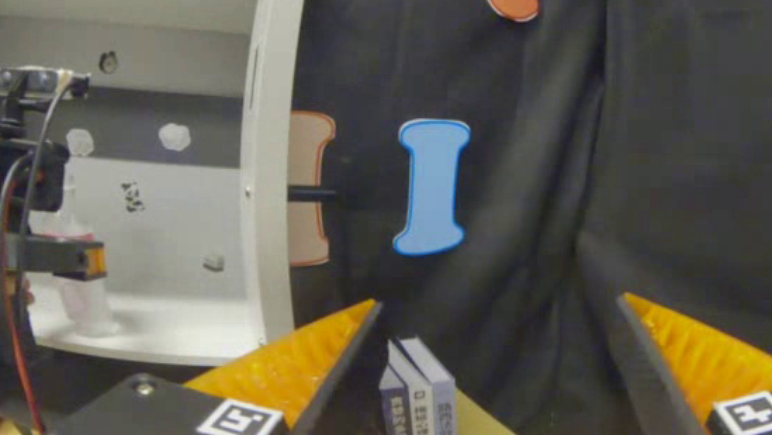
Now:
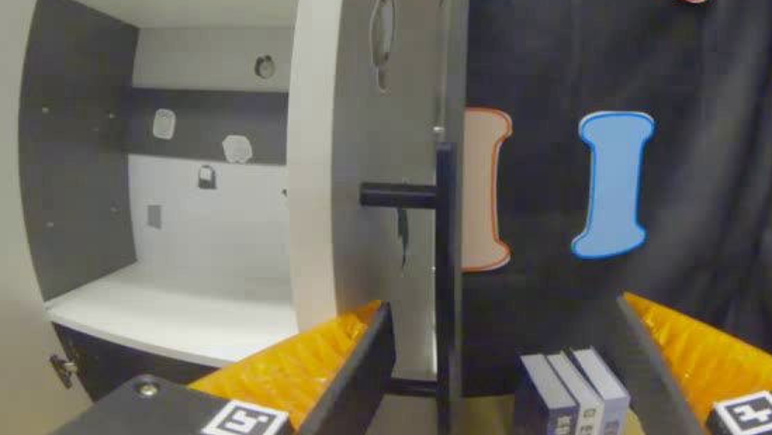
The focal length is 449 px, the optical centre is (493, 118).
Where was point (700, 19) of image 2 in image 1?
[523, 36]
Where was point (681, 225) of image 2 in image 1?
[497, 227]
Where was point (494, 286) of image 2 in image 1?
[318, 280]
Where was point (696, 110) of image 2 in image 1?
[512, 121]
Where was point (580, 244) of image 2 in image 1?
[400, 242]
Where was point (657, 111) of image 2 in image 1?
[474, 121]
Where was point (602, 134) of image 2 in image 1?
[421, 140]
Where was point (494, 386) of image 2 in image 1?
hidden
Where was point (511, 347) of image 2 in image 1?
hidden
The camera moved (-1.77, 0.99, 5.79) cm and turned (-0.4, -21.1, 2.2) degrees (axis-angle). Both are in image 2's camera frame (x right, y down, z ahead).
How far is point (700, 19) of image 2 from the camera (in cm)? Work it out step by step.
Match in image 1: (523, 36)
Lens distortion: too large to triangulate
Estimated depth ≈ 83.6 cm
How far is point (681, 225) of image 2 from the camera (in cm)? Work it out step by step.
Match in image 1: (497, 227)
Lens distortion: too large to triangulate
Estimated depth ≈ 82.7 cm
